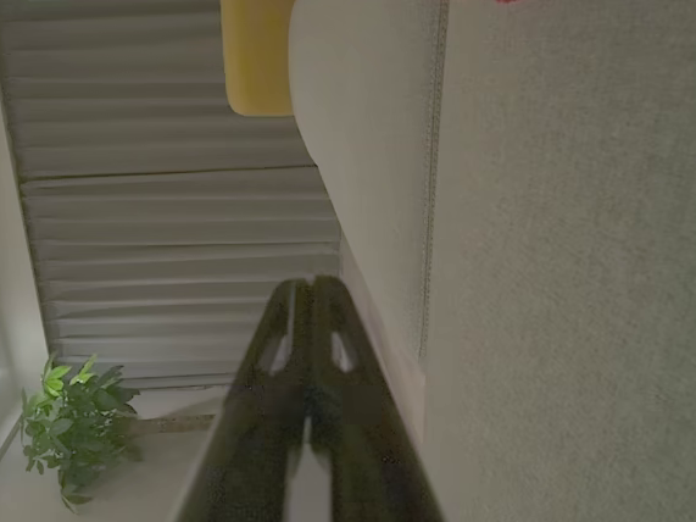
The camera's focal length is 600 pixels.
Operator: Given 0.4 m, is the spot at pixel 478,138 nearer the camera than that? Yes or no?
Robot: yes
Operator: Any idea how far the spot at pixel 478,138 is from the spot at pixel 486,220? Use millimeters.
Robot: ~45 mm
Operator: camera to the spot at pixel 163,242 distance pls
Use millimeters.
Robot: ~3646 mm
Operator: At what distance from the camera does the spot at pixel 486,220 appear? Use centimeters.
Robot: ~30.4 cm
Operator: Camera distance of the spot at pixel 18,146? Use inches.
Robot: ~130.0 in
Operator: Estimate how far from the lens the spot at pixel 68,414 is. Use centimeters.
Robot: ~320.1 cm
